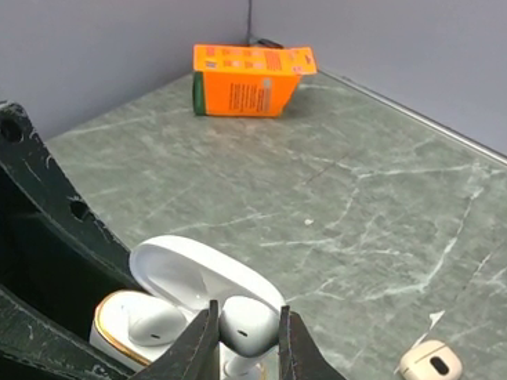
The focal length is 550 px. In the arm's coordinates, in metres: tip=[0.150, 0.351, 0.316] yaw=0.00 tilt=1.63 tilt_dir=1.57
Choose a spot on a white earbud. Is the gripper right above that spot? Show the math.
White earbud: at (253, 321)
Spot straight below the gripper: (248, 324)
Offset right in the image: about 0.001 m
Offset up in the image: about -0.004 m
Image right, in the arm's axes = (cos(yaw), sin(yaw)) = (cos(0.00), sin(0.00)) = (1.000, 0.000)
Image up, in the arm's axes = (-sin(yaw), cos(yaw)) = (0.000, 1.000)
Move = offset right * image right + offset up * image up = 0.001 * (1.000, 0.000) + (-0.004) * (0.000, 1.000) = (0.001, -0.004) m
Goal = tip + move = (0.150, 0.351) + (0.001, -0.004) = (0.151, 0.347) m
Distance to move = sqrt(0.001^2 + (-0.004)^2) = 0.004 m
Lined up (within 0.02 m)? 0.004 < 0.02, so yes
